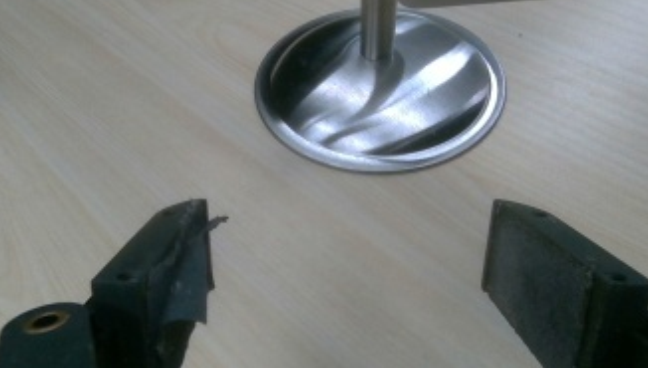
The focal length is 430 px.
Tell me how far into the scene the point at x=486, y=146 sits, measured from the camera. (Unit: millimetres)
Roughly 230 mm.
Does the point at x=70, y=12 or the point at x=549, y=245 sit farther from the camera?
The point at x=70, y=12 sits farther back.
Depth-wise, which is further back, the point at x=621, y=313 or the point at x=354, y=203?
The point at x=354, y=203 is further.
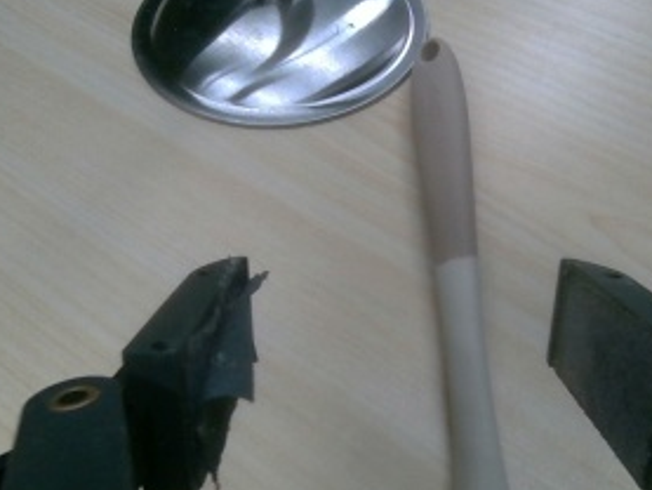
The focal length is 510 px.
Tell me how far into the scene the point at x=318, y=123 sits, measured from the camera. (Unit: millimetres)
Roughly 228 mm.
Does the point at x=460, y=474 or the point at x=17, y=81 sit farther from the camera?
The point at x=17, y=81 sits farther back.
Depth-wise, which is further back, the point at x=97, y=290 or the point at x=366, y=34?
The point at x=366, y=34 is further.
